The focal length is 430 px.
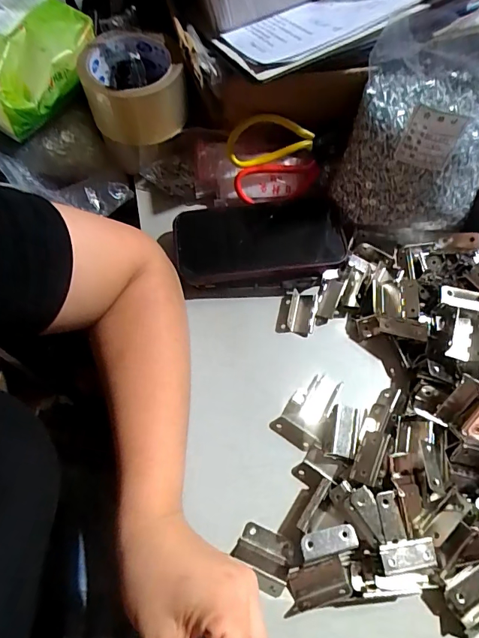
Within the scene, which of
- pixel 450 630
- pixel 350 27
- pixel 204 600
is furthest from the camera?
pixel 350 27

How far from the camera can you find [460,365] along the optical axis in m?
0.355

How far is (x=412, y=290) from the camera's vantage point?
0.387m

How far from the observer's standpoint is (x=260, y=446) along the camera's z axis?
1.169 ft

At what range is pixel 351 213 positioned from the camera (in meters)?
0.420

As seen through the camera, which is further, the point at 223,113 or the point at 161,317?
the point at 223,113

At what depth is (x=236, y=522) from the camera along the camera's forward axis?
1.080ft

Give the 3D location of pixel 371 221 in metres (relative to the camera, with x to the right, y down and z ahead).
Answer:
(0.130, -0.096, 0.422)

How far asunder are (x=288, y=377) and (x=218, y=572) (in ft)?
0.555

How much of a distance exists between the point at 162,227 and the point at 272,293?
13.5 centimetres

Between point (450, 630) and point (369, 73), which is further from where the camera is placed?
point (369, 73)

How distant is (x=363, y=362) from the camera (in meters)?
0.387

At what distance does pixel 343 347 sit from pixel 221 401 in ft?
0.403

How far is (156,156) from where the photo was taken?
44.8cm

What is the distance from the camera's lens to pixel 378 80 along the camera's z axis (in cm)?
36.8

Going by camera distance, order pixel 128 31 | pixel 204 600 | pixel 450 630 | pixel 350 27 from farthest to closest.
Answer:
pixel 128 31 → pixel 350 27 → pixel 450 630 → pixel 204 600

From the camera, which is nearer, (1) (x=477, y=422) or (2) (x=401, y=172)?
(1) (x=477, y=422)

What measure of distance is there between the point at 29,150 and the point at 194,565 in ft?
1.372

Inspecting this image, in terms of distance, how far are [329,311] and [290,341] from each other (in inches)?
1.81

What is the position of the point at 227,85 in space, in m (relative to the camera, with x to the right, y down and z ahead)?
(-0.010, -0.211, 0.385)

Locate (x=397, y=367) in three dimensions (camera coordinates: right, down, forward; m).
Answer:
(0.142, 0.044, 0.385)

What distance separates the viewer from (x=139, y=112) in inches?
15.22

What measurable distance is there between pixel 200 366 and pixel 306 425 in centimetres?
10.4
